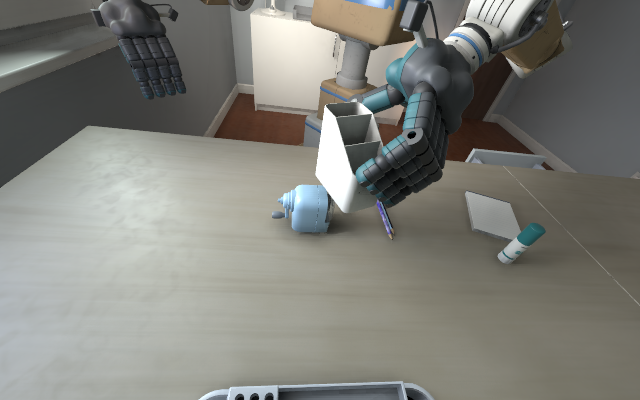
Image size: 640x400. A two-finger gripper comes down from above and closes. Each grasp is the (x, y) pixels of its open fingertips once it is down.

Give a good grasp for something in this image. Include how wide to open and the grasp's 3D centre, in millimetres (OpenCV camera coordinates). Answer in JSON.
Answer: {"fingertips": [[513, 230], [540, 248]], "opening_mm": 46, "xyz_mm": [373, 70, 452]}

